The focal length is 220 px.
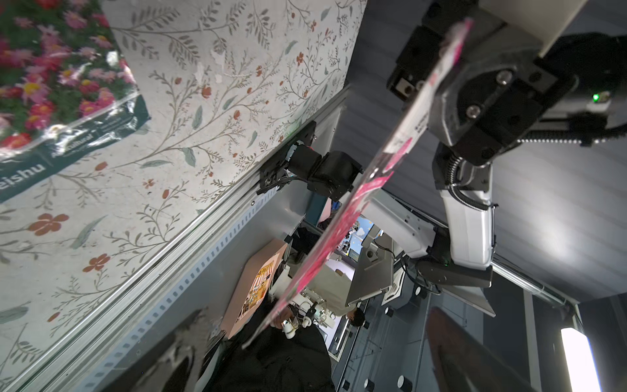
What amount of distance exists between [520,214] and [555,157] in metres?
0.174

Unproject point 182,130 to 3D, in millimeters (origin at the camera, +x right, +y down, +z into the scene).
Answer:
(-127, -59, 213)

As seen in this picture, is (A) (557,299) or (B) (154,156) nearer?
(B) (154,156)

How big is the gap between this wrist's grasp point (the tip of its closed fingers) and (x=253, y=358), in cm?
99.6

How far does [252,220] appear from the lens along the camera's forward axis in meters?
0.479

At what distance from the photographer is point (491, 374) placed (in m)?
0.061

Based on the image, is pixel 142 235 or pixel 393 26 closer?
pixel 142 235

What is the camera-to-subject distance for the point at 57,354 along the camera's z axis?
0.698ft

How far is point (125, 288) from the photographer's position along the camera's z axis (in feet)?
0.818

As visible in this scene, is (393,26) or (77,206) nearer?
(77,206)

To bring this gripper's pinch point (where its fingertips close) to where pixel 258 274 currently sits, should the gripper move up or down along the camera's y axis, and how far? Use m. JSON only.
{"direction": "down", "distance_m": 0.146}

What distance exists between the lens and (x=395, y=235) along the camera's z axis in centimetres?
41.6

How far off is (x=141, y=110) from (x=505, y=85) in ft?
0.828

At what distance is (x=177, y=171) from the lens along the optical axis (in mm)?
234

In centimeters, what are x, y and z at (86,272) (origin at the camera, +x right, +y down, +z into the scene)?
(-20.4, 6.5, 19.7)

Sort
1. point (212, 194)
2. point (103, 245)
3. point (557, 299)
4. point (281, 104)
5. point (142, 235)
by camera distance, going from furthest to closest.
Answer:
point (557, 299) > point (281, 104) > point (212, 194) > point (142, 235) > point (103, 245)

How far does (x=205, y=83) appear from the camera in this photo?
0.211 m

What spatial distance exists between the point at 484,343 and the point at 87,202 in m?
3.474

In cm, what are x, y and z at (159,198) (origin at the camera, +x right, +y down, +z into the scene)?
(-16.0, 0.2, 23.0)

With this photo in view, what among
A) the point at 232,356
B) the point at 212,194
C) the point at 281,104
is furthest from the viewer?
the point at 232,356

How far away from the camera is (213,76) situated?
215 mm

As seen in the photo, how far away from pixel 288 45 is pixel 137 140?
218mm

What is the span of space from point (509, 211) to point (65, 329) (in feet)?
2.957

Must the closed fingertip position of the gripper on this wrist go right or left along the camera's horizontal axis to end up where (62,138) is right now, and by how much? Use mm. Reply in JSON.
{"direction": "left", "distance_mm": 157}

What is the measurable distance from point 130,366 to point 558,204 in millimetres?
947

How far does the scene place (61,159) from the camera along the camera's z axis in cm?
14.2

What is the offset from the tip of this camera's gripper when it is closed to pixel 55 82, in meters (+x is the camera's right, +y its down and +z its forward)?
(-0.146, -0.110, 0.029)
